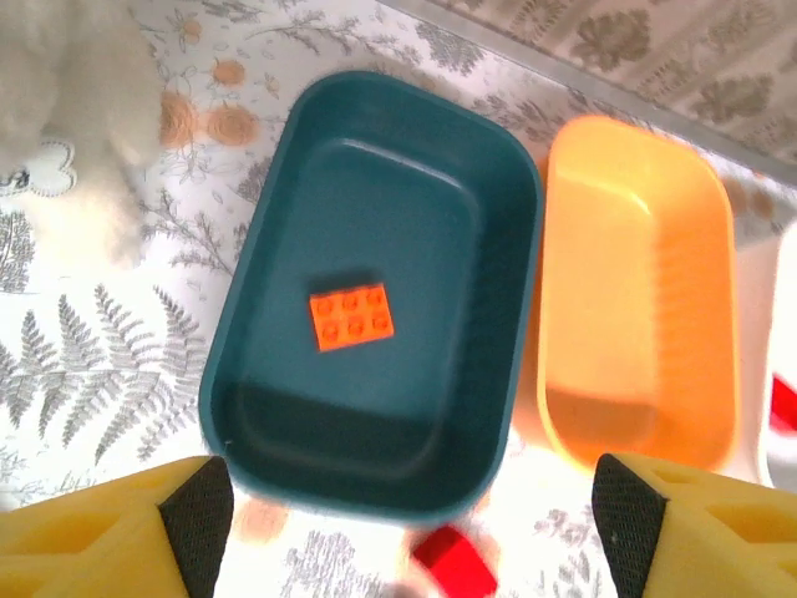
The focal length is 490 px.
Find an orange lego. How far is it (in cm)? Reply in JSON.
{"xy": [351, 317], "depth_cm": 29.9}
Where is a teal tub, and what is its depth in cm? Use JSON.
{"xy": [249, 336], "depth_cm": 29.1}
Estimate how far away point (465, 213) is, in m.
0.36
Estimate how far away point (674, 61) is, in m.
0.43
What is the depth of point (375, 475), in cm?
30.1
